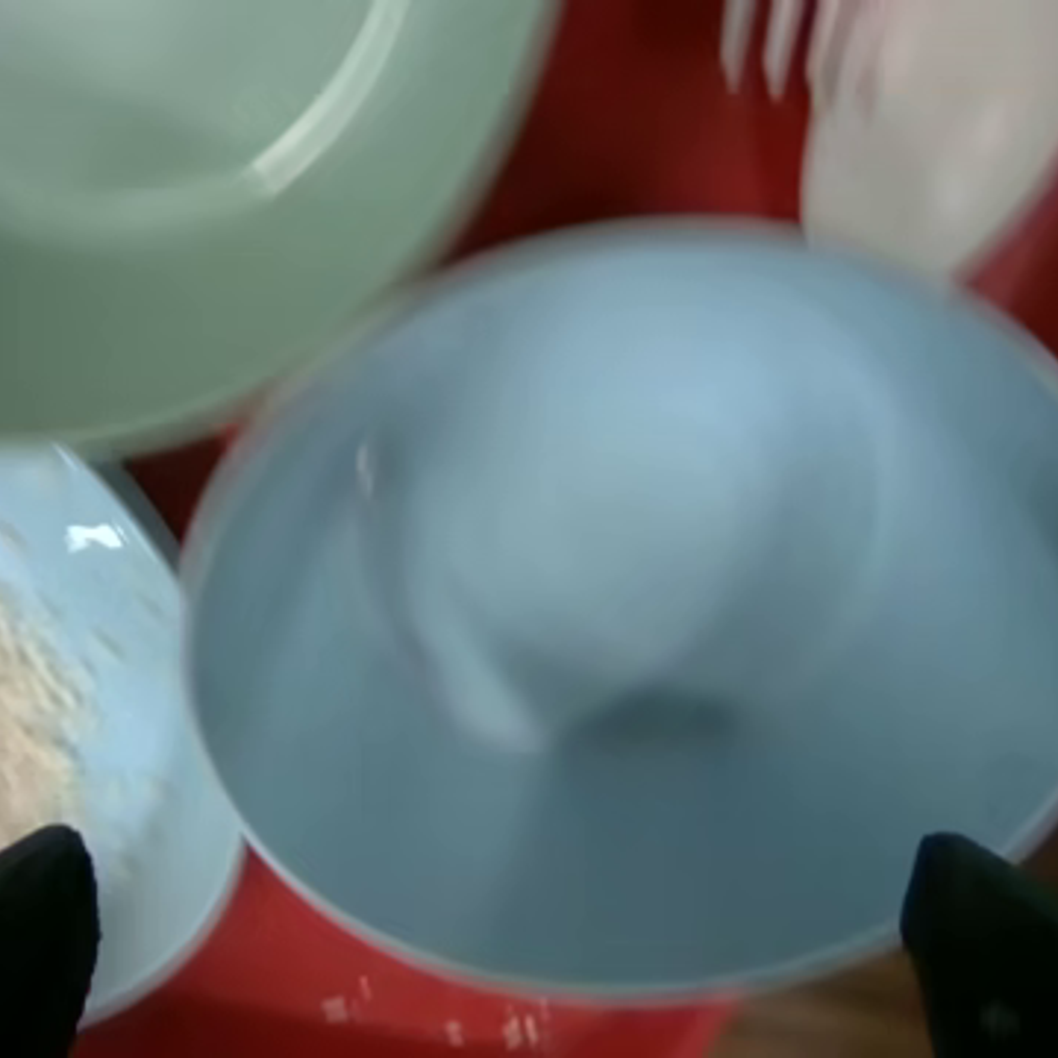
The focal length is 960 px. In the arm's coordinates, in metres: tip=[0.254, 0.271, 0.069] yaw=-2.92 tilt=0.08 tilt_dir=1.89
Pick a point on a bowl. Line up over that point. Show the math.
Bowl: at (662, 568)
Spot straight below the gripper: (498, 520)
Offset right in the picture ~ 0.028 m
Offset up in the picture ~ -0.009 m
Picture right, in the arm's axes = (cos(yaw), sin(yaw)) = (cos(-2.92), sin(-2.92)) = (-0.976, -0.220)
Picture up, in the arm's axes = (-sin(yaw), cos(yaw)) = (0.220, -0.976)
Move = offset right * picture right + offset up * picture up = 0.028 * (-0.976, -0.220) + (-0.009) * (0.220, -0.976) = (-0.029, 0.003) m
New position = tip + move = (0.254, 0.271) + (-0.029, 0.003) = (0.225, 0.274) m
Distance to move = sqrt((-0.029)**2 + 0.003**2) = 0.029 m
Lined up to begin with (within 0.02 m)? 0.029 >= 0.02, so no
